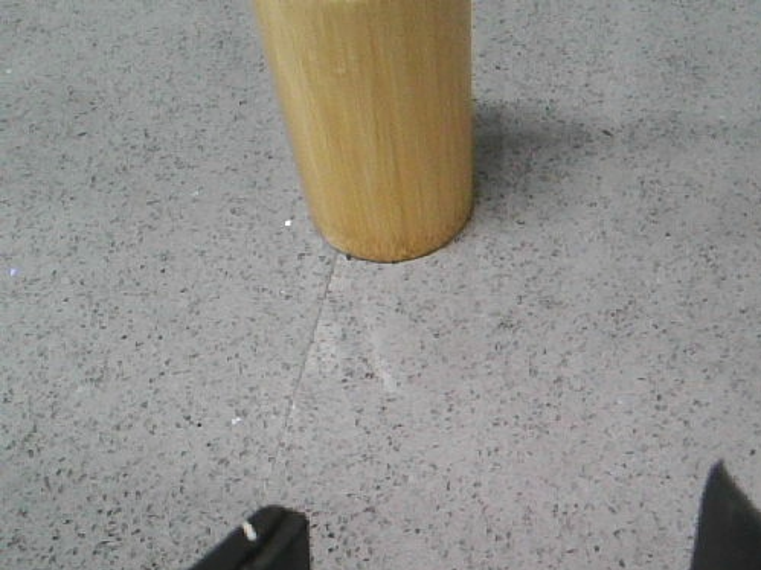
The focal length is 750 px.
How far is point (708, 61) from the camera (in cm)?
43.1
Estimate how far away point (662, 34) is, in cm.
44.6
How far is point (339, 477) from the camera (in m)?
0.29
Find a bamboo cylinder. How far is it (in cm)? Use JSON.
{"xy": [371, 72], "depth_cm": 26.6}
